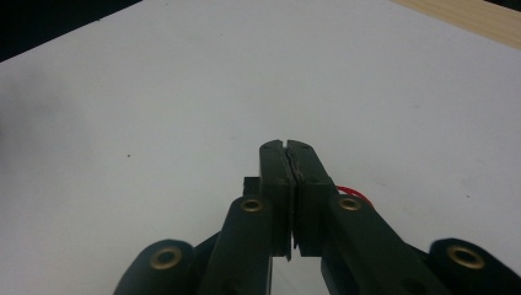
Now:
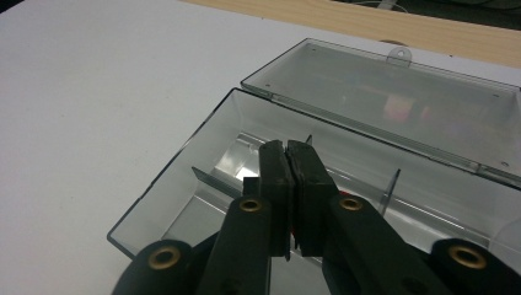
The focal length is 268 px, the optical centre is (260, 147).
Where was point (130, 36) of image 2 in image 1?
[363, 45]
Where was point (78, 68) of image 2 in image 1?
[291, 77]
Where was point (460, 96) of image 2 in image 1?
out of view
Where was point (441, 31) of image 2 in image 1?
out of view
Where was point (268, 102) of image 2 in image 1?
out of view
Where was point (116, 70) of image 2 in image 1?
[355, 100]
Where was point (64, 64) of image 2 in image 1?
[269, 65]
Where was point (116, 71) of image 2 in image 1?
[357, 103]
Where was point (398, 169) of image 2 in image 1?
out of view
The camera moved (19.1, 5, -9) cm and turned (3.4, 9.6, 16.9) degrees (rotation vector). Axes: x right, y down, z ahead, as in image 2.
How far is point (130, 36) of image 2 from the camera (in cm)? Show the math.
In image 1: (363, 45)
Lens distortion: small
With the camera's turn undone = (363, 45) rotated by (-3.4, -9.6, -16.9) degrees = (284, 49)
Shift in x = 284 - 130 = 154 px
Pixels from centre = 284 - 260 = 24 px
Depth = (focal length · move right - pixels from centre · move ahead) / shift = (268 · 19.1 - 24 · (-9)) / 154 = (5118.8 - (-216)) / 154 = 5334.8 / 154 = 34.6 cm
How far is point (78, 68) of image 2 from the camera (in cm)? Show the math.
In image 1: (291, 77)
Lens distortion: small
With the camera's turn undone = (291, 77) rotated by (-3.4, -9.6, -16.9) degrees = (227, 94)
Shift in x = 227 - 78 = 149 px
Pixels from centre = 227 - 260 = -33 px
Depth = (focal length · move right - pixels from centre · move ahead) / shift = (268 · 19.1 - (-33) · (-9)) / 149 = (5118.8 - 297) / 149 = 4821.8 / 149 = 32.4 cm
